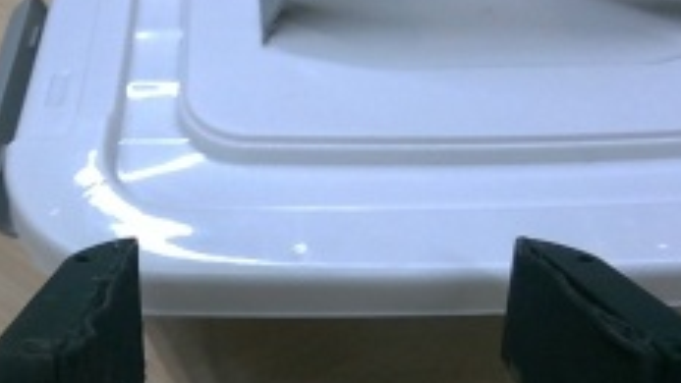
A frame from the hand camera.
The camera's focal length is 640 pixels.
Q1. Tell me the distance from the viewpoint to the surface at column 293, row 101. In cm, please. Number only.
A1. 15.8

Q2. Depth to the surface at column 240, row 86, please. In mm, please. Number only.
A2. 159

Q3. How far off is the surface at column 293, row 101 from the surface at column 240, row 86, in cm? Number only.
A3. 1.4

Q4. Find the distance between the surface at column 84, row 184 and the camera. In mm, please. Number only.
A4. 136

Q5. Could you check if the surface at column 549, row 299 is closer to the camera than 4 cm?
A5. nope

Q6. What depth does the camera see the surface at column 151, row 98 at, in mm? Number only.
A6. 157

